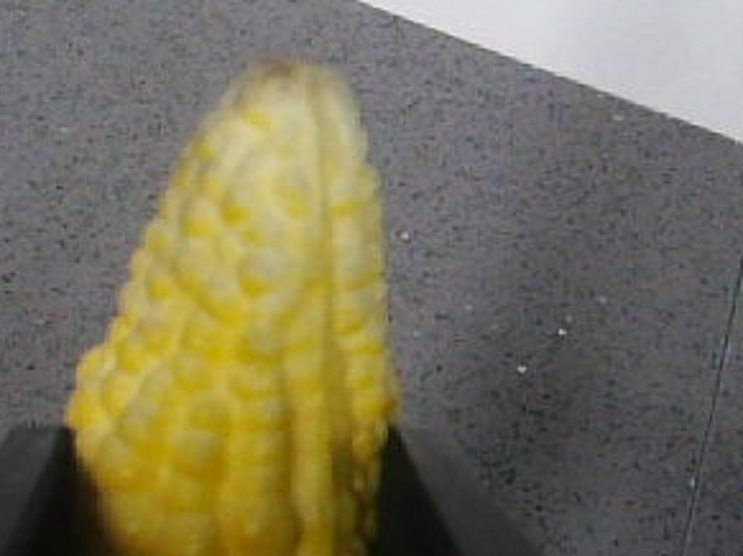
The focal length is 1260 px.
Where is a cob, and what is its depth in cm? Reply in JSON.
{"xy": [233, 406], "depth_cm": 10.2}
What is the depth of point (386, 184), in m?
0.538
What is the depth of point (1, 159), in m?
0.530
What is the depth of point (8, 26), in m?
0.570
